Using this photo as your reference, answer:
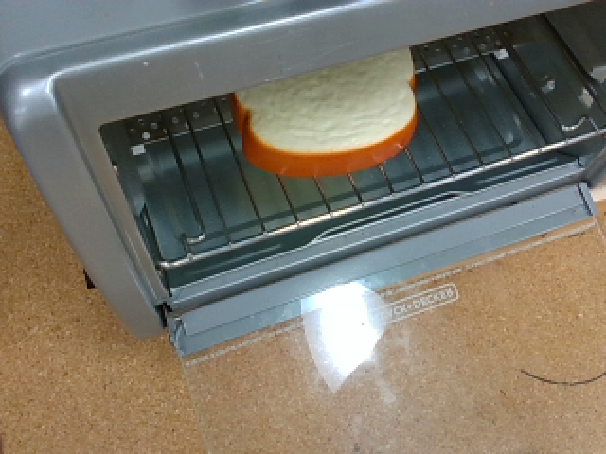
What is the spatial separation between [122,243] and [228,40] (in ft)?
0.33

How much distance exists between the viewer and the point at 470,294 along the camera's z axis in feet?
1.40

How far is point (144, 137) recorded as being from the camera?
35.2cm

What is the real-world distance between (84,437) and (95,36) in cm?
27.0

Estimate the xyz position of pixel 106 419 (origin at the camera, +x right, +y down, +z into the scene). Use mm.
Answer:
(-132, 123, 373)

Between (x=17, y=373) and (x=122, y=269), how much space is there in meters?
0.18

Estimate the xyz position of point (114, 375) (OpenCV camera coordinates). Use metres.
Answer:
(-0.131, 0.099, 0.385)

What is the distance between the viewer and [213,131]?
353mm

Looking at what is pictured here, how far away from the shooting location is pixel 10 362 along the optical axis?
0.39 m

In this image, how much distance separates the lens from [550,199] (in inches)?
15.10

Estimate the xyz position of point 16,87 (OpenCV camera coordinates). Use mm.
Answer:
(-97, -45, 190)

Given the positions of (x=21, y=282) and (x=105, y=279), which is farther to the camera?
(x=21, y=282)

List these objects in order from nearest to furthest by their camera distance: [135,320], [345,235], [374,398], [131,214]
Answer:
1. [131,214]
2. [135,320]
3. [345,235]
4. [374,398]

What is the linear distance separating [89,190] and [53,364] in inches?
8.44

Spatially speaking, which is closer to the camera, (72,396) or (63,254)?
(72,396)

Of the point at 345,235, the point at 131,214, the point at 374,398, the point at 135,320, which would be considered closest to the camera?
the point at 131,214

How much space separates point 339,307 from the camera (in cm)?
41.2

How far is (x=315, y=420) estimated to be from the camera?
0.38m

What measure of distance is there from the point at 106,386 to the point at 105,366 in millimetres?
14

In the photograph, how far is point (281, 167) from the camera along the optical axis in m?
0.30

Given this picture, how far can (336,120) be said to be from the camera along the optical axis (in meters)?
0.30

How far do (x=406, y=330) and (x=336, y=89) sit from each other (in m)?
0.19

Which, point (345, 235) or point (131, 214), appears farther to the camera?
point (345, 235)
